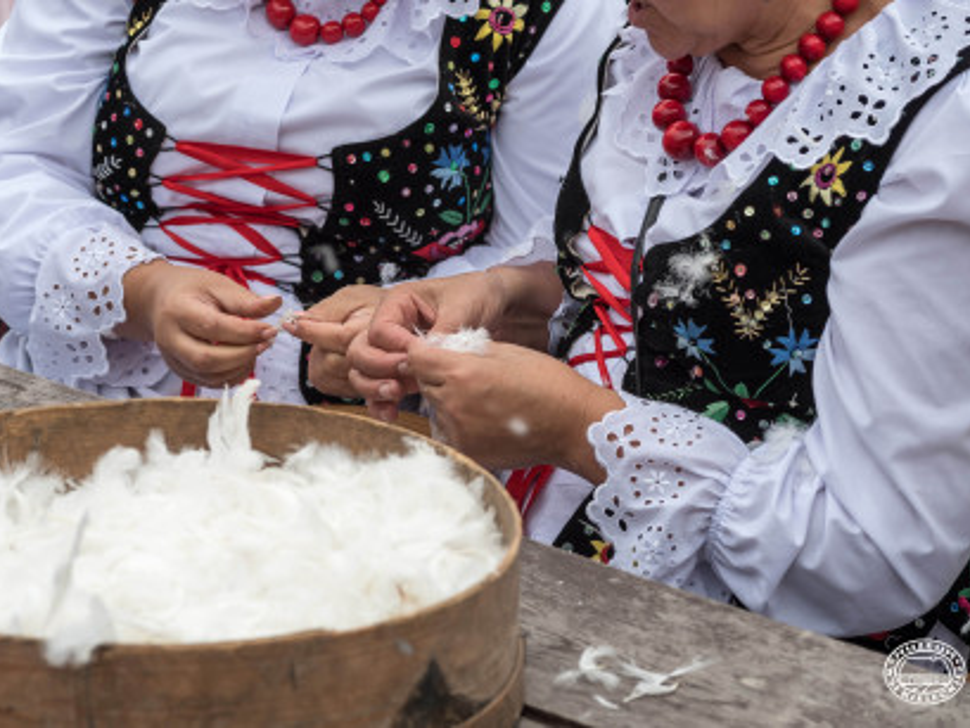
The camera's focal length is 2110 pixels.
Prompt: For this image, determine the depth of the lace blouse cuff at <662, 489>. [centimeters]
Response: Roughly 163.5 cm.

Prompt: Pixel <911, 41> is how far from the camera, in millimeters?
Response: The camera is 1577 mm from pixel <911, 41>.

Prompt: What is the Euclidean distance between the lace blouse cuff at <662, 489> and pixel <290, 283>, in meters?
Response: Looks like 0.544 m.

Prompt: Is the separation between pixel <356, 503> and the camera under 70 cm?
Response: no

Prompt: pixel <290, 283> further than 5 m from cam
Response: no

